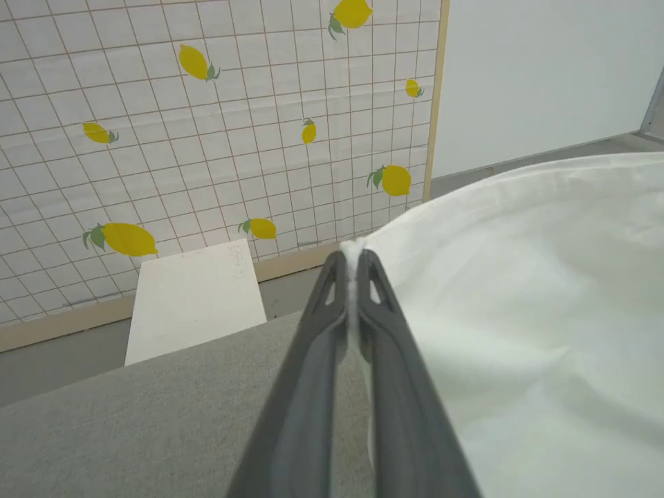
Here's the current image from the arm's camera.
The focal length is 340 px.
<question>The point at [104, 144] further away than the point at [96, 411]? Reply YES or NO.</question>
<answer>YES</answer>
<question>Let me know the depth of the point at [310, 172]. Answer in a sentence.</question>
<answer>Measured from the camera, the point at [310, 172] is 29.0 inches away.</answer>
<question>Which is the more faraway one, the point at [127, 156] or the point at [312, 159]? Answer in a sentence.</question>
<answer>Out of the point at [127, 156] and the point at [312, 159], the one further from the camera is the point at [312, 159].</answer>
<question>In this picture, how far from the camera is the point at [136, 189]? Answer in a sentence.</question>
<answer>The z-distance from the camera to the point at [136, 189] is 25.0 inches.</answer>
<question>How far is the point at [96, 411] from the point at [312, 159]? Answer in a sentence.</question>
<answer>distance from the point at [96, 411] to the point at [312, 159] is roughly 22.8 inches</answer>
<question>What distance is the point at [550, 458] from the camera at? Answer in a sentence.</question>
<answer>The point at [550, 458] has a depth from the camera of 7.6 inches.</answer>
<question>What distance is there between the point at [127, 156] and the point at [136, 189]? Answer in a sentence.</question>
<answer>The 3D distance between the point at [127, 156] and the point at [136, 189] comes to 2.5 inches.</answer>
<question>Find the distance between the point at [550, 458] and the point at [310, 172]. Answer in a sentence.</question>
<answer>Taking depth into account, the point at [550, 458] and the point at [310, 172] are 25.2 inches apart.</answer>
